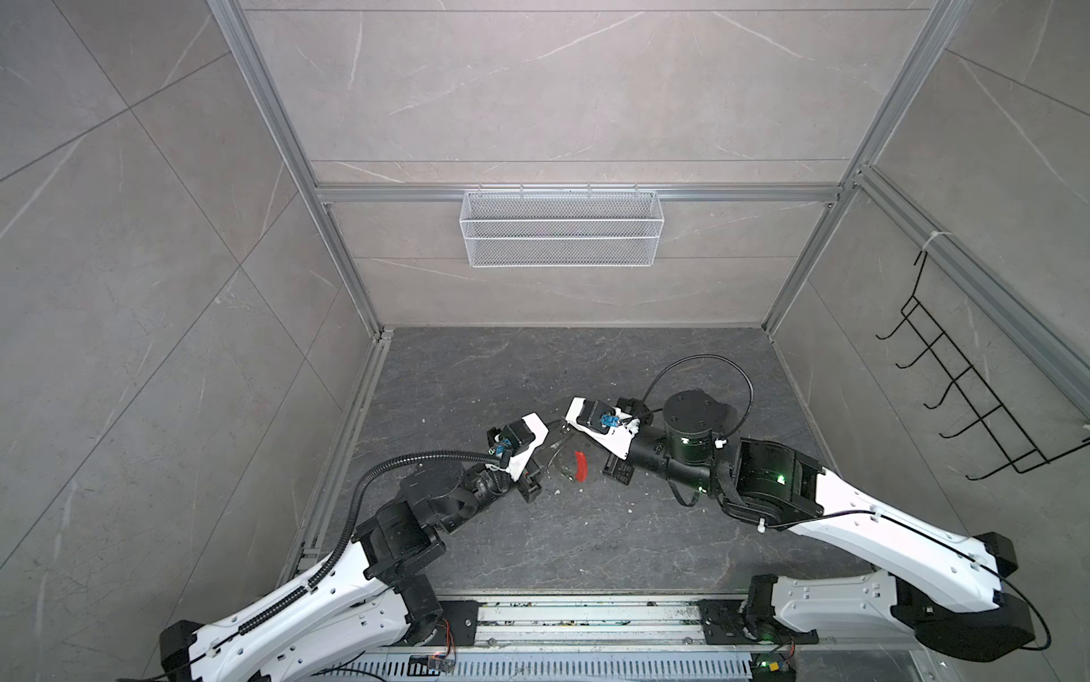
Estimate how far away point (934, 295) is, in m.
0.75
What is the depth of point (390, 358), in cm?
115.9
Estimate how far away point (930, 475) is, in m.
0.76
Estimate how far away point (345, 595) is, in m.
0.45
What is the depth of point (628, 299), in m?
1.19
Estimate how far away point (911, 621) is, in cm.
46.0
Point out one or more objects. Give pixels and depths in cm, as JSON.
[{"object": "aluminium base rail", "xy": [591, 633], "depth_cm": 74.5}, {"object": "white wire mesh basket", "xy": [519, 238], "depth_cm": 94.8}, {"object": "black wire hook rack", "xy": [960, 375], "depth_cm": 68.9}]
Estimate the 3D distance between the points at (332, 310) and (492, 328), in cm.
41.9
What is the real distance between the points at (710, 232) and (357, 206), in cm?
84.9
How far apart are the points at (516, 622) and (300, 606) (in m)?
0.44
